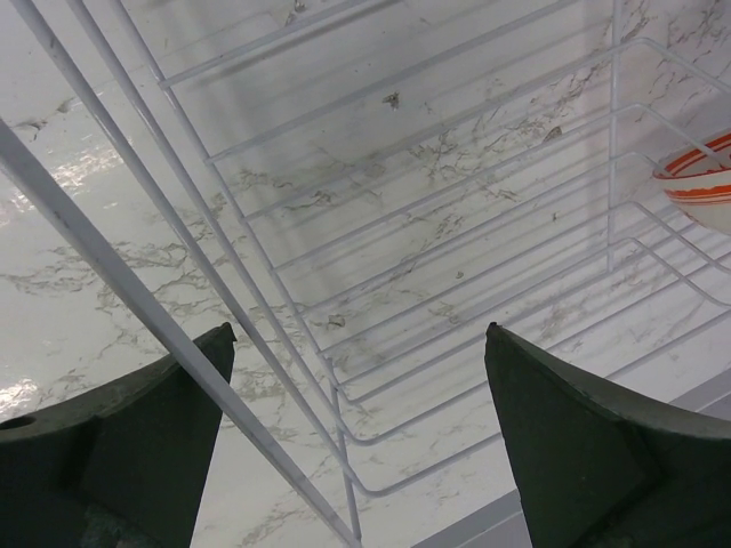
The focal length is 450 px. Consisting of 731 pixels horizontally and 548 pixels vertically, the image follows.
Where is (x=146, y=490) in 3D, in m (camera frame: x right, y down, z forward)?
(-0.044, 0.044, 0.090)

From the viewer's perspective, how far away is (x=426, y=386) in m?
0.329

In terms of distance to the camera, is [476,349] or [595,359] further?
[595,359]

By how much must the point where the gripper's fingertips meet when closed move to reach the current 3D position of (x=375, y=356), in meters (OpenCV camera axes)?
(0.010, 0.033, 0.146)

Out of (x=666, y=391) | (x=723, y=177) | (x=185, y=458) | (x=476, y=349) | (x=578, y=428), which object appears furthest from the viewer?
(x=666, y=391)

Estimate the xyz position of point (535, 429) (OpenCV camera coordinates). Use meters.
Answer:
(0.041, 0.037, 0.107)

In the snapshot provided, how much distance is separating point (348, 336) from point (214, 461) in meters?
0.127

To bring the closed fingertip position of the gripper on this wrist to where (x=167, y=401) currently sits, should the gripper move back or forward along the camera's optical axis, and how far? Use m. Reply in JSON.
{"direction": "back", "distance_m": 0.049}

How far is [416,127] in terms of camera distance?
22.1 centimetres

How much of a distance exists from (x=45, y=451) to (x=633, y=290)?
1.279 ft

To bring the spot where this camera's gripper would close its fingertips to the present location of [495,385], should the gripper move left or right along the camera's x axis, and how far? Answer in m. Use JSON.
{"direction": "right", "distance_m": 0.043}

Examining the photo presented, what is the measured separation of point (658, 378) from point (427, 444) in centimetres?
25.7

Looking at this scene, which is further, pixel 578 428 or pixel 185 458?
pixel 185 458

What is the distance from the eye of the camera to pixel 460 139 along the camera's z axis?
233mm

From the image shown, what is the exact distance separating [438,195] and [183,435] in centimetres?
18.2

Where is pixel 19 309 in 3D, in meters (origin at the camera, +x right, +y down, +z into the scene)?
(-0.158, 0.016, 0.204)

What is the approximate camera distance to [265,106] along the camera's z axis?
0.193 m

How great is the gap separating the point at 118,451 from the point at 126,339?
0.552ft

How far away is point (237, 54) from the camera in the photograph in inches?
6.98

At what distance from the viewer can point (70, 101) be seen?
0.556 feet

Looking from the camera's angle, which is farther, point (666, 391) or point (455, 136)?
point (666, 391)

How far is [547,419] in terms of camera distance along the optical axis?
0.100 metres

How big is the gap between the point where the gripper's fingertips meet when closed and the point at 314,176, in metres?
0.099

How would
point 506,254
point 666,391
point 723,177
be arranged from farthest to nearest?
point 666,391 > point 506,254 > point 723,177

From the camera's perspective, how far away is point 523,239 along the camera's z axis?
284mm

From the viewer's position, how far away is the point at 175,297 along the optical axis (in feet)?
0.741

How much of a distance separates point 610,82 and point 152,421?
0.274 meters
